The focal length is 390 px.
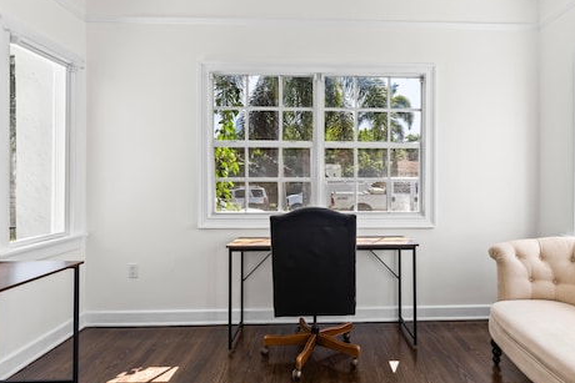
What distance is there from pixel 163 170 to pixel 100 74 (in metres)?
0.93

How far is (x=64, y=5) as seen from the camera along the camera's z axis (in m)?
3.12

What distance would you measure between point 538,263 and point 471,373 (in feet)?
2.77

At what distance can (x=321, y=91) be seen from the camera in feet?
11.0

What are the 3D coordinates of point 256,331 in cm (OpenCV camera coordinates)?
(-23, 112, 319)

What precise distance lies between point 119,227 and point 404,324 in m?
2.47

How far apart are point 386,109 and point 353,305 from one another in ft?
5.74

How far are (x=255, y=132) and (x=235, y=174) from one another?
0.40 meters

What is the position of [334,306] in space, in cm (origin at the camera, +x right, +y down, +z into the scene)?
(30, 73, 247)

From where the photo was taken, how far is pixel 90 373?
8.43 feet

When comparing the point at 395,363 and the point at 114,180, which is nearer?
the point at 395,363

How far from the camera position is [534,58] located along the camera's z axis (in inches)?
126

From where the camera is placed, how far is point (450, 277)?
3270mm

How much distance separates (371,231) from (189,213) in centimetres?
154

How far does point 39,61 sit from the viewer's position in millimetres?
3007

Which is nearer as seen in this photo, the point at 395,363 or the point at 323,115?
the point at 395,363

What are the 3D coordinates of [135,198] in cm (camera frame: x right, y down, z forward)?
(-124, 6, 339)

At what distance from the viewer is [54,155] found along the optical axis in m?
3.20

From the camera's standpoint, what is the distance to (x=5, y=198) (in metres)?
2.55

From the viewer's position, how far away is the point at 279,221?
243 cm

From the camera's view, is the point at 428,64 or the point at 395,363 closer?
the point at 395,363
